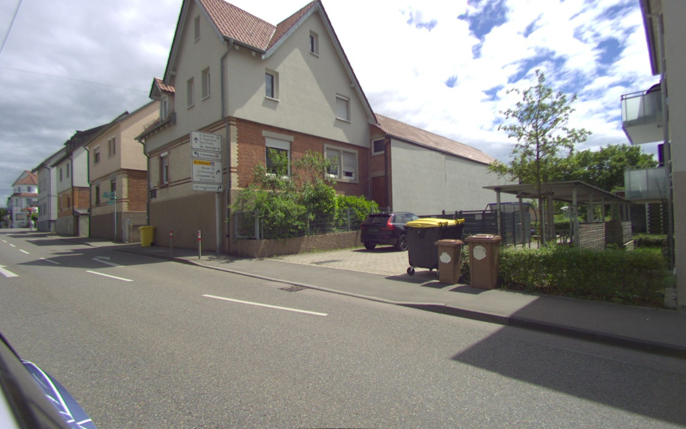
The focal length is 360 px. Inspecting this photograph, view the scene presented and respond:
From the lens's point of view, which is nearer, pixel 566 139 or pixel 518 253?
pixel 518 253

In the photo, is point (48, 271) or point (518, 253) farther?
point (48, 271)

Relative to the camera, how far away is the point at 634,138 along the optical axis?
53.9ft

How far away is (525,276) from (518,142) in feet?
10.7

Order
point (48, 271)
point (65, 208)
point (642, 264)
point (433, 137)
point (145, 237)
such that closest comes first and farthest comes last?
1. point (642, 264)
2. point (48, 271)
3. point (145, 237)
4. point (433, 137)
5. point (65, 208)

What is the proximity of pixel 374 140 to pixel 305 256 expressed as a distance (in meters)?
10.2

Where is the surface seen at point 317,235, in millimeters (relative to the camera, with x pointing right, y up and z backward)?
(-867, -926, -15013)

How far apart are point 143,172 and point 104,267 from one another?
15.8 metres

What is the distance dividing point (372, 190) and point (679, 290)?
1484 centimetres

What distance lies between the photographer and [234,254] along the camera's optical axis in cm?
1332

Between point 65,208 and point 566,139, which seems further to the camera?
point 65,208

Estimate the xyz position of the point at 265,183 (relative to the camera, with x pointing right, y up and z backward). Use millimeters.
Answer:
(-3046, 1225, -15008)

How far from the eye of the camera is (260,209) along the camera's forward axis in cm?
1292

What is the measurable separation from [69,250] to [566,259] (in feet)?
66.3

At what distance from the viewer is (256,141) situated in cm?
1503

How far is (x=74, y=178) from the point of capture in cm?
3403

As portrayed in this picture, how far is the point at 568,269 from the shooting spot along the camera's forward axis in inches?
261

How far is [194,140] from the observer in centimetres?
1354

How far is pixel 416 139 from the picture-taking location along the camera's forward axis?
22108 millimetres

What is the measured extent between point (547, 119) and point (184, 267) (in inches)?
424

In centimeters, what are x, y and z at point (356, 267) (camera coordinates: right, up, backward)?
(52, -148, -995)

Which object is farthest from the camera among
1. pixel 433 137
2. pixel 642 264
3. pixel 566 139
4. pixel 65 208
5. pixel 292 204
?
pixel 65 208

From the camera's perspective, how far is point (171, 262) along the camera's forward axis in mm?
12193
